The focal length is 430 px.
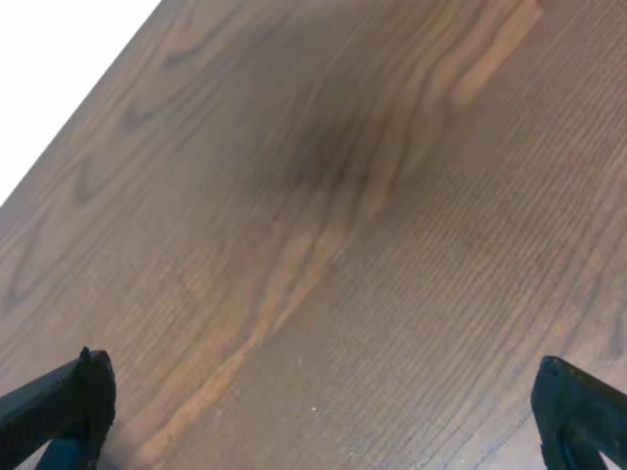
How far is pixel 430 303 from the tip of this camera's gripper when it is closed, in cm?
21.8

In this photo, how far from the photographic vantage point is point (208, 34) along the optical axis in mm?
429

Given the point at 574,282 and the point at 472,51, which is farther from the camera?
the point at 472,51

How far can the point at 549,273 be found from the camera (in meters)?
0.274

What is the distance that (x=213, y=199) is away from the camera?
0.383 metres

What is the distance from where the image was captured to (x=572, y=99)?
11.46 inches

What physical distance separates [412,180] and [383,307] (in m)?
0.098

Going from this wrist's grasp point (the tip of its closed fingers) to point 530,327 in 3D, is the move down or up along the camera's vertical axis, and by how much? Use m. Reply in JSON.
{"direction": "down", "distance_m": 0.025}

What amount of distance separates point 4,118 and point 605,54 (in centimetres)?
53.6

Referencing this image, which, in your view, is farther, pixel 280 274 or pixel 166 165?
pixel 166 165

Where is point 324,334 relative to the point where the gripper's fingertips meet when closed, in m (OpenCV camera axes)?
(0.007, 0.041, 0.224)

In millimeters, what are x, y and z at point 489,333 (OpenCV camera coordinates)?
(117, 66, 279)

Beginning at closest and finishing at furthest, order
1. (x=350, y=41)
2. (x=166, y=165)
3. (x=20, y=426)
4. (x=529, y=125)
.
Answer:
(x=20, y=426) → (x=529, y=125) → (x=350, y=41) → (x=166, y=165)

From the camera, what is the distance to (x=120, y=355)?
382 millimetres

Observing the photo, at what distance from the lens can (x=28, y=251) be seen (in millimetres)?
453

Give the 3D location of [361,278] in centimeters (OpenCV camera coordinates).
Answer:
(3.6, 3.3, 31.8)

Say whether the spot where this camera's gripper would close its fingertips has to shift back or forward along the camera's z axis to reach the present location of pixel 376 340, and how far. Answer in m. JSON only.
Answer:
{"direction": "forward", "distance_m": 0.210}

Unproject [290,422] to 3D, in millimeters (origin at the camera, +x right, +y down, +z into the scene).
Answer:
(-17, 139, 315)

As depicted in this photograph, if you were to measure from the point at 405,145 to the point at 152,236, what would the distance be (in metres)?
0.244

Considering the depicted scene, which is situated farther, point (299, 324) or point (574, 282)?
point (299, 324)

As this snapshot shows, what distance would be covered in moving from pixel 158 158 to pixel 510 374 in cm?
35.5

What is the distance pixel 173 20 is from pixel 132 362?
350 millimetres

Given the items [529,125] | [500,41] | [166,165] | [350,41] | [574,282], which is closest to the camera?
[574,282]

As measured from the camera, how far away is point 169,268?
384 mm

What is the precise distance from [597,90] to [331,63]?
0.675ft

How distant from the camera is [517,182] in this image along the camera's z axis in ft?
0.960

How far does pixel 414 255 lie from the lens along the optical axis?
0.308 m
